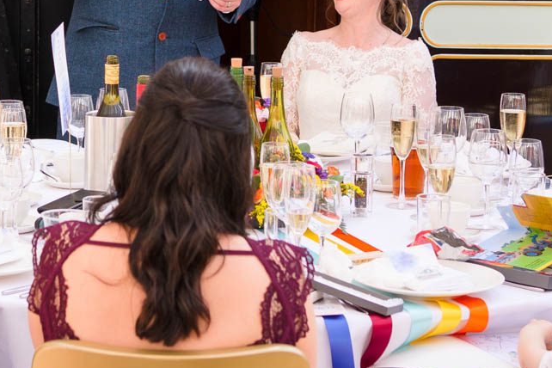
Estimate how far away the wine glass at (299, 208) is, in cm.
285.9
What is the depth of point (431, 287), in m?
2.715
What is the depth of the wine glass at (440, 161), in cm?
313.1
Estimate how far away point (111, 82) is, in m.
3.322
